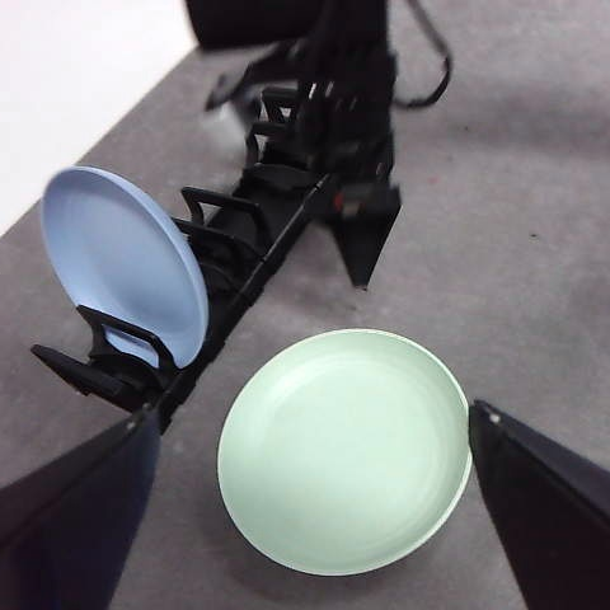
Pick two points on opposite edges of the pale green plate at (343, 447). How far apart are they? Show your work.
True size ≈ 19.8 cm
Opposite edges: (343, 329), (343, 575)
Size in the image = 575 - 329 = 246 px
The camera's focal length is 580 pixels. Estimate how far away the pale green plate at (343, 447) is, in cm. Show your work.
Depth = focal length * true size / size in the image = 580 * 19.8 / 246 = 46.7 cm
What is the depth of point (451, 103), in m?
0.696
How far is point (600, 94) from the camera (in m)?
0.636
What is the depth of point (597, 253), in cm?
51.1
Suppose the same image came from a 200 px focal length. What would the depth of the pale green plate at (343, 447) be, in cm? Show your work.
Depth = focal length * true size / size in the image = 200 * 19.8 / 246 = 16.1 cm
